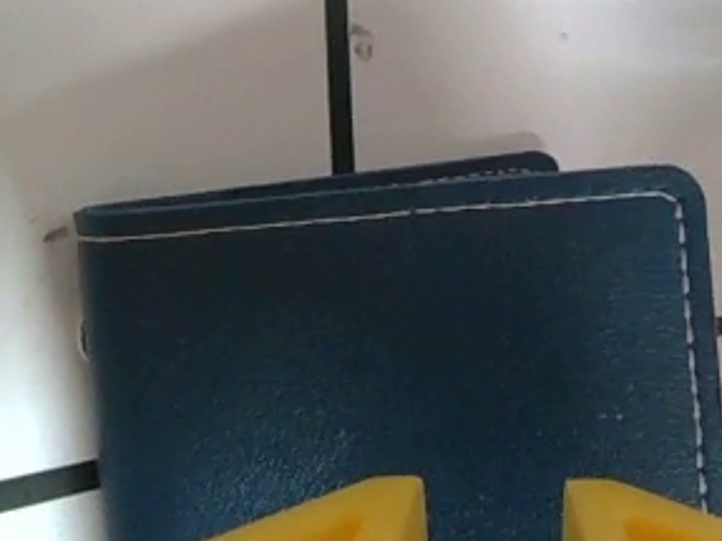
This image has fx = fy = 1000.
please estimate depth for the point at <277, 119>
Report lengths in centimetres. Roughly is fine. 14 centimetres
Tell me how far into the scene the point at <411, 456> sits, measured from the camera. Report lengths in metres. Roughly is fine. 0.12 metres
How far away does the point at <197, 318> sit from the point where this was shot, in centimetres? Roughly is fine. 12 centimetres
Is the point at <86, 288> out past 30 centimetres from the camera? Nope
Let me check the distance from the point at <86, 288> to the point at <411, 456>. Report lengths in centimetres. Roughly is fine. 4 centimetres
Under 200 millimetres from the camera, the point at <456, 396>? Yep
